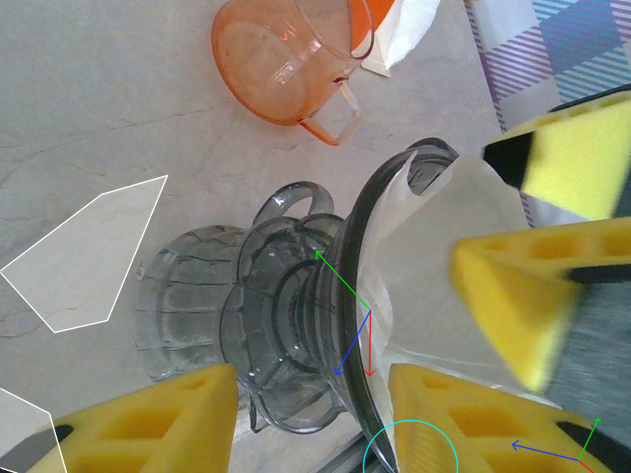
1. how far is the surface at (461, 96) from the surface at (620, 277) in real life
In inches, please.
21.3 inches
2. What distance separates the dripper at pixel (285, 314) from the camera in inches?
6.4 inches
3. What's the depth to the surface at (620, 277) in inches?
3.0 inches
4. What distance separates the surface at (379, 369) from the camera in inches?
3.8 inches
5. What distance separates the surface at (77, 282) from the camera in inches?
7.9 inches
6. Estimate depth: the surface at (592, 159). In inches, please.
6.4 inches
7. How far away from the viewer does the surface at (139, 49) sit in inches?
9.8 inches
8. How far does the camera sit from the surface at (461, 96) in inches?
21.8 inches
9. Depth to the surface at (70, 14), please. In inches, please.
8.9 inches
